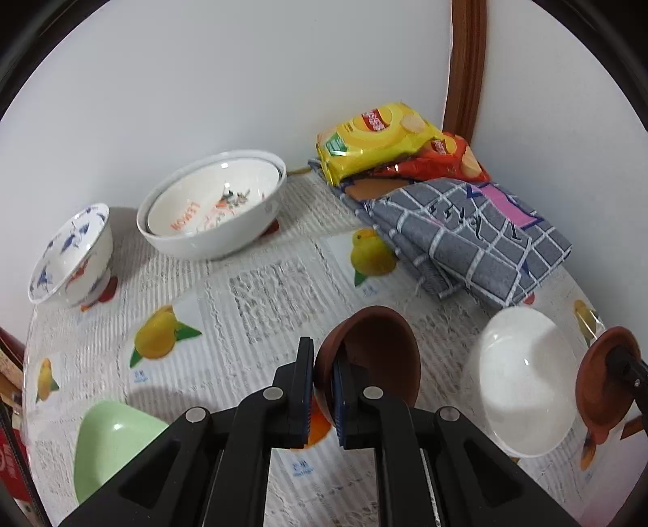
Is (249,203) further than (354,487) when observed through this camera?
Yes

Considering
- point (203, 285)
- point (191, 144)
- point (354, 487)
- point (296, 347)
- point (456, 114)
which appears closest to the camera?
point (354, 487)

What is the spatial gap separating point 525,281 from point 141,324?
0.443m

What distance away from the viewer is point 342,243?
0.275 m

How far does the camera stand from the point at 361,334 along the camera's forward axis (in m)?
0.131

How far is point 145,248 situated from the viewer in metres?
0.299

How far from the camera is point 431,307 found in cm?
22.7

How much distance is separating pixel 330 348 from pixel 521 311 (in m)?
0.169

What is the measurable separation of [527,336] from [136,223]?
0.542 metres

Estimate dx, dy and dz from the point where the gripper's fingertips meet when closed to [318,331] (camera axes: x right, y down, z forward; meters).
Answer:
(-0.001, 0.009, 0.087)

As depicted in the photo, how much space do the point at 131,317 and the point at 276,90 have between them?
14.62 inches

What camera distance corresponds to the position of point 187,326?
218 mm

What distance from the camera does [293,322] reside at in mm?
224

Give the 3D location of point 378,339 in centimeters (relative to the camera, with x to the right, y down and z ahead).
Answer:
(3.2, 3.2, 13.3)

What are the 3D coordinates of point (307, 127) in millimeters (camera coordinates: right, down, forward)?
(-22, -260, 363)

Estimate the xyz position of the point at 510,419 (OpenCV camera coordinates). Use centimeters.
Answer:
(16.8, 12.2, 14.7)

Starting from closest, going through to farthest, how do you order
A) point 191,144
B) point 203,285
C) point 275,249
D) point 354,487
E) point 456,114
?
point 354,487 < point 203,285 < point 275,249 < point 191,144 < point 456,114

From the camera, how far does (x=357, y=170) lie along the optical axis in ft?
1.064

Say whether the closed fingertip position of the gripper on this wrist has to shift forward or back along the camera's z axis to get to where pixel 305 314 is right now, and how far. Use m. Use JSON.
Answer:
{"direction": "forward", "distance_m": 0.098}

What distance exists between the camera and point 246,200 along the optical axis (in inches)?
12.78

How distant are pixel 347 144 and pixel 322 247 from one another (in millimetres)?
160

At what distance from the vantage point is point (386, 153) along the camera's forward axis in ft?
0.996

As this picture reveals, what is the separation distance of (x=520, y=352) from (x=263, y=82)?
46.9cm

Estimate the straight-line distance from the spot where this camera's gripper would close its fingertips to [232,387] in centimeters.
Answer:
10.7

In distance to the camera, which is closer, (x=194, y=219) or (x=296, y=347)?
(x=296, y=347)

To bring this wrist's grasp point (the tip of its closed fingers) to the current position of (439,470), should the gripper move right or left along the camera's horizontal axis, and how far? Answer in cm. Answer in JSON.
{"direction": "right", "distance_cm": 3.3}

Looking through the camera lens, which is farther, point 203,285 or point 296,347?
point 203,285
